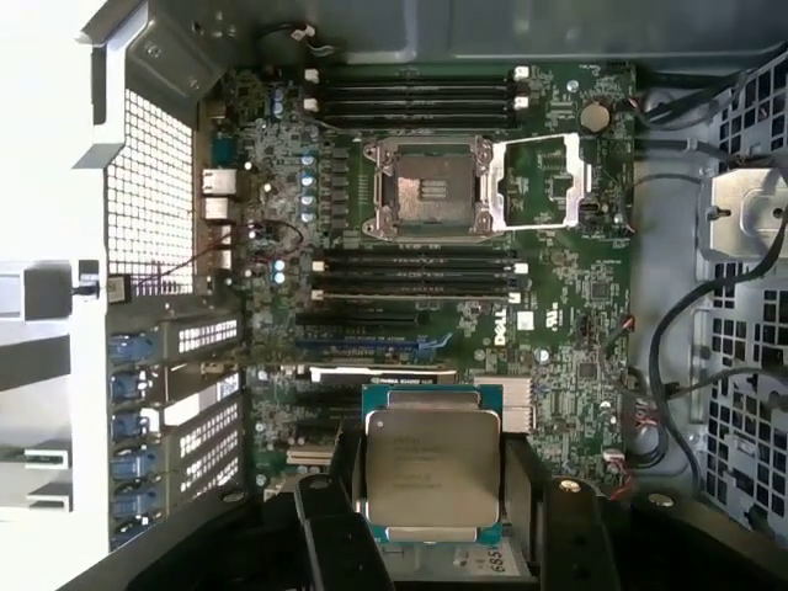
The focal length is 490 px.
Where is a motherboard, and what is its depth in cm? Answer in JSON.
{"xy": [434, 221], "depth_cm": 35.6}
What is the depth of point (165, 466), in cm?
26.5
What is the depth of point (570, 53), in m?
0.340
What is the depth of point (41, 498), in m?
0.380
